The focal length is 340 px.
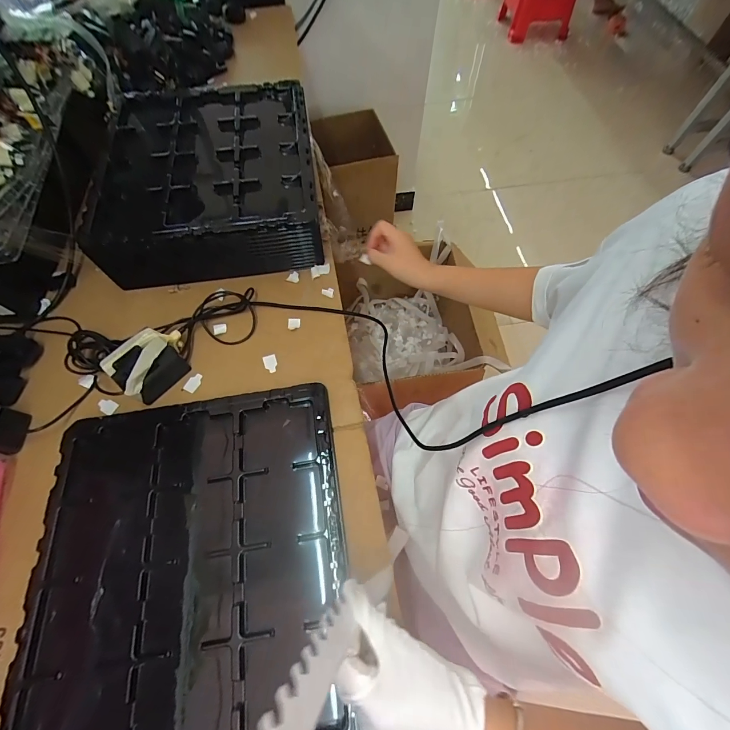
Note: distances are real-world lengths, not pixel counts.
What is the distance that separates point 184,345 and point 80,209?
245 millimetres

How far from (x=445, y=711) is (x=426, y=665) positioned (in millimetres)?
30

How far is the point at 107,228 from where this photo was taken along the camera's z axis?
1.535 ft

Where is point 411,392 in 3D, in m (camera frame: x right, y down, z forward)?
(0.109, 0.064, 0.801)

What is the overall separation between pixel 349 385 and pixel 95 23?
39.92 inches

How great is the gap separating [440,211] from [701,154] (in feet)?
3.983

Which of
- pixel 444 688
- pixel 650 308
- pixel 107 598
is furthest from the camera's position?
pixel 107 598

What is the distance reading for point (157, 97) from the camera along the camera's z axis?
622 mm

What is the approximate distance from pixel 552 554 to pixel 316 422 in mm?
289

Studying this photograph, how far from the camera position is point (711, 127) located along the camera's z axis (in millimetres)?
1535

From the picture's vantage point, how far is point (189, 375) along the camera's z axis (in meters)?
0.492

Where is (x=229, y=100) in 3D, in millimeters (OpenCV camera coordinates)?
(-250, -488, 629)

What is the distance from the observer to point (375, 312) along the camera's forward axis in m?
1.119

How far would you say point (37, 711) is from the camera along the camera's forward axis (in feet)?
1.087

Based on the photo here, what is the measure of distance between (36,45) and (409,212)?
1.266m

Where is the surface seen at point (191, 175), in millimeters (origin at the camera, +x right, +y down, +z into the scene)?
(-291, -319, 574)

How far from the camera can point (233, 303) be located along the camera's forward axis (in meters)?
0.518

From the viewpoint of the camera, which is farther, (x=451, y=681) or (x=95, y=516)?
(x=95, y=516)

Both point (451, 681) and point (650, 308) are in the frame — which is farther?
point (451, 681)

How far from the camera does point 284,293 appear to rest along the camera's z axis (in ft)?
1.786

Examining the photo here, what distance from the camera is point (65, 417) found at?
1.520ft

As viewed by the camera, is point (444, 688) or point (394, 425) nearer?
point (444, 688)

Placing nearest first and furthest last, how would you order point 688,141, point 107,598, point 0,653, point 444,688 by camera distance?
point 444,688 → point 0,653 → point 107,598 → point 688,141
